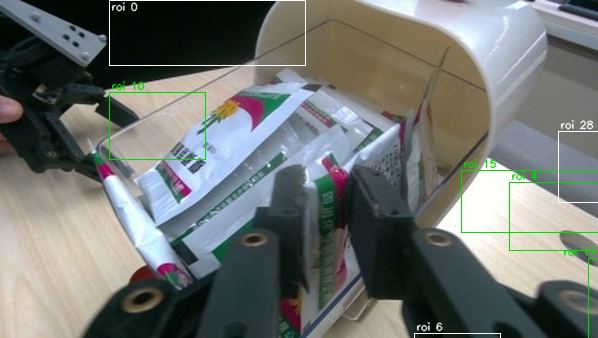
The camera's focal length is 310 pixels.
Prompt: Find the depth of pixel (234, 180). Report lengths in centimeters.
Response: 11.7

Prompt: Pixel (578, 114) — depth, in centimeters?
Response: 119.2

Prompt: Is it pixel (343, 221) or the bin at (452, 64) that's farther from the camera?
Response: bin at (452, 64)

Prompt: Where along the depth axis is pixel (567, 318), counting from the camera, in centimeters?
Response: 5.1

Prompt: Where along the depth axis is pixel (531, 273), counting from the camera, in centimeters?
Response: 30.2

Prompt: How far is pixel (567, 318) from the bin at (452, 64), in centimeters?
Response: 14.1

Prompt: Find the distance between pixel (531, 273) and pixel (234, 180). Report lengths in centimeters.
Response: 33.0

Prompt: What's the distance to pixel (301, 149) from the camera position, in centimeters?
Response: 12.5

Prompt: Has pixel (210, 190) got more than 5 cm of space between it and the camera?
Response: Yes.

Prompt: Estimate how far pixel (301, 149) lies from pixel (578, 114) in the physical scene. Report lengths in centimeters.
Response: 154.4

